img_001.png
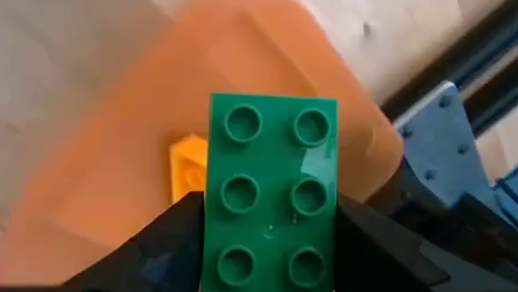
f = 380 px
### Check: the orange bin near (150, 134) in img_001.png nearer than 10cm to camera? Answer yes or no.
No

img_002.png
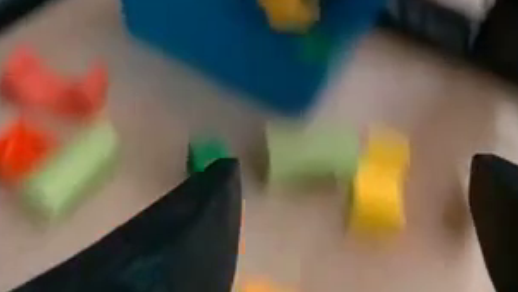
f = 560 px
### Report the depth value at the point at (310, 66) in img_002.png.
I'd estimate 38.3cm.

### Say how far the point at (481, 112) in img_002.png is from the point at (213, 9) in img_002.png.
23.8cm

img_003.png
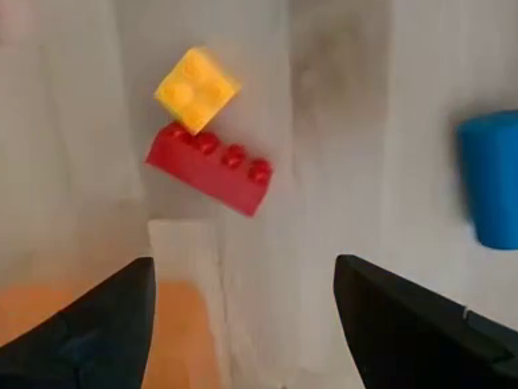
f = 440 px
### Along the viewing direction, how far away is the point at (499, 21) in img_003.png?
Roughly 21.7cm.

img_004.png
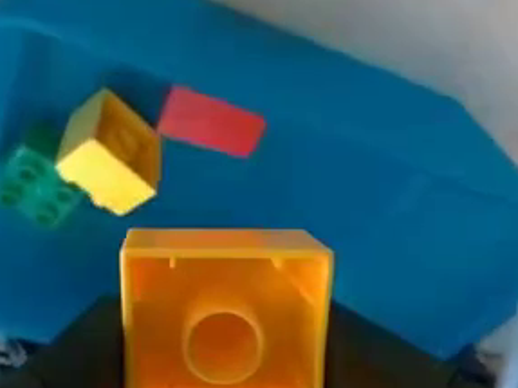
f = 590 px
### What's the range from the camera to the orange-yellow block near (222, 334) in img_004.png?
Maybe 9.8cm.

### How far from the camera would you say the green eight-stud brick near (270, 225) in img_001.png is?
It's roughly 8.9cm from the lens.

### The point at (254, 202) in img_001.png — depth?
The camera is 8.6cm from the point at (254, 202) in img_001.png.

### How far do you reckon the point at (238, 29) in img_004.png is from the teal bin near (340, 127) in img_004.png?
Looks like 4.9cm.

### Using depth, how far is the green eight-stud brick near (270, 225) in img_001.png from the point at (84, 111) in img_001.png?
roughly 14.4cm

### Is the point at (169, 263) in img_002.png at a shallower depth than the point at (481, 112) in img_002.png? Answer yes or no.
Yes

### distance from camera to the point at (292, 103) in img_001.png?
Maybe 9.2cm.

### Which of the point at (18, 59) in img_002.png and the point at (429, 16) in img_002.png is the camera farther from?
The point at (429, 16) in img_002.png is the farther one.

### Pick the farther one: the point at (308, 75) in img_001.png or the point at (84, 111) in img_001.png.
The more distant is the point at (308, 75) in img_001.png.

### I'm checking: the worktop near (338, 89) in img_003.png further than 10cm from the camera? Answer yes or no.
Yes

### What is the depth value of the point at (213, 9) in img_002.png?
I'd estimate 39.0cm.

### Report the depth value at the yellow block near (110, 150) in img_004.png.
Its depth is about 18.5cm.

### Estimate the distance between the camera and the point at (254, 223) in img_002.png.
I'd estimate 35.4cm.

